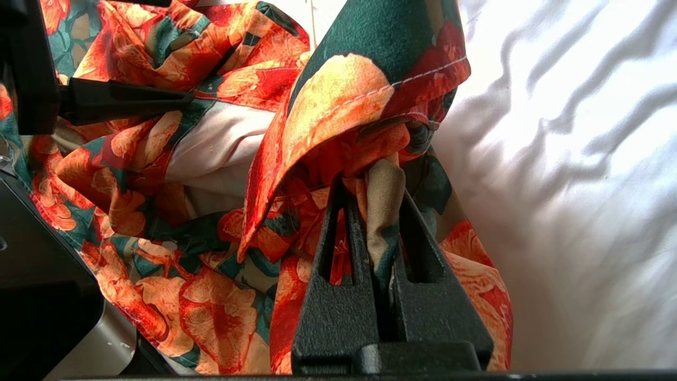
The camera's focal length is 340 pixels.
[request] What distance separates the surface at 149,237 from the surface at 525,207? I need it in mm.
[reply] 291 millimetres
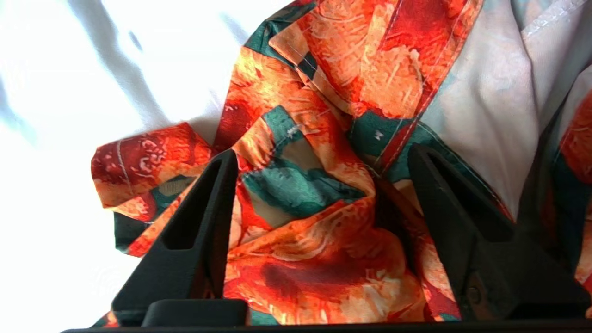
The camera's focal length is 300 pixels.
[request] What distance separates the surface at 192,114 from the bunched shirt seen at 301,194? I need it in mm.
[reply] 83 millimetres
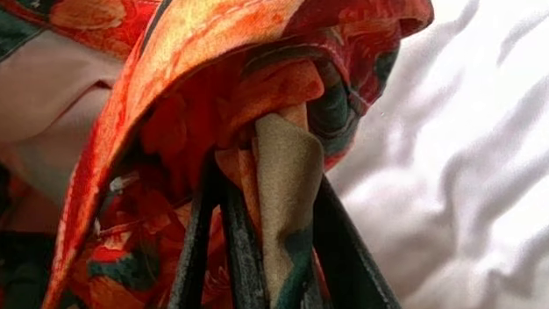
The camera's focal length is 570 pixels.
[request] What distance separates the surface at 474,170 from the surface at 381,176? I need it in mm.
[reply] 49 millimetres
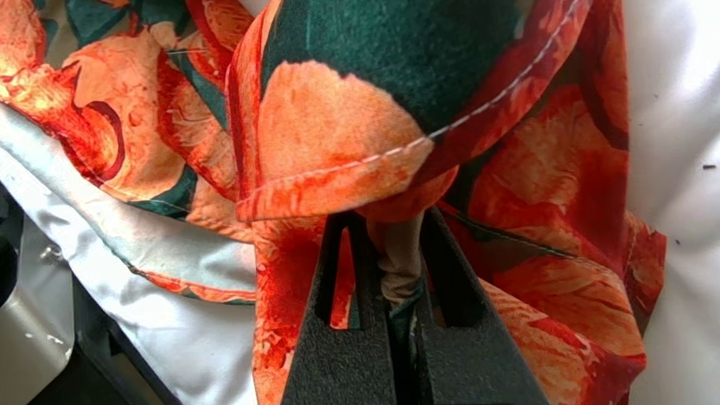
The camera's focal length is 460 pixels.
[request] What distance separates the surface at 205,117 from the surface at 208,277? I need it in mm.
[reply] 79 millimetres
